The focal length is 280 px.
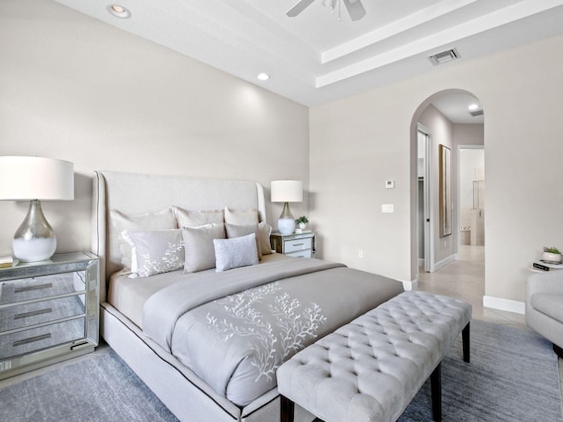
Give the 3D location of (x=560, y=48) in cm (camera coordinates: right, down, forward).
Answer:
(276, -161, 290)

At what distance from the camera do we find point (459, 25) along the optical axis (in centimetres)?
293

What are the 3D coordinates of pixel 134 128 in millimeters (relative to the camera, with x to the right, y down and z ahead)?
(-1469, -818, 2780)

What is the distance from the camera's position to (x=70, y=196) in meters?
2.10

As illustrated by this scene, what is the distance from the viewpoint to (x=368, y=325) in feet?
5.08

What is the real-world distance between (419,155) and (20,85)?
5.55 m

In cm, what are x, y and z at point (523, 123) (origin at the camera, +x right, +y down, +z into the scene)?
(256, -93, 308)

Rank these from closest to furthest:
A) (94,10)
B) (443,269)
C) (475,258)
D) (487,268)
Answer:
(94,10)
(487,268)
(443,269)
(475,258)

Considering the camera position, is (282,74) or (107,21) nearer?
(107,21)

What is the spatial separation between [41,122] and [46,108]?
0.13 m

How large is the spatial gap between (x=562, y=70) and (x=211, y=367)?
13.3 ft

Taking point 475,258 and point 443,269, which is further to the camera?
point 475,258

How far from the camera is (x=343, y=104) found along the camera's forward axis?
14.7 feet

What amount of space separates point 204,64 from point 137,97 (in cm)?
98

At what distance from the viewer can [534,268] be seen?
9.57 feet

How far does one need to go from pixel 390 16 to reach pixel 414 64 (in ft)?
2.35

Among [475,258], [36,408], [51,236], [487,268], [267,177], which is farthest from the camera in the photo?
[475,258]

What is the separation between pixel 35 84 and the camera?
2231 mm

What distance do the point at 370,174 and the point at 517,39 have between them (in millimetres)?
2070

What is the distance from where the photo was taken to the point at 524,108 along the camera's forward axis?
307cm

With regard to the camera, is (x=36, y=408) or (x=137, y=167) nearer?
(x=36, y=408)

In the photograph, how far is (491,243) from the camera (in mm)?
3291

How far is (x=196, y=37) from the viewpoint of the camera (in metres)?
2.83
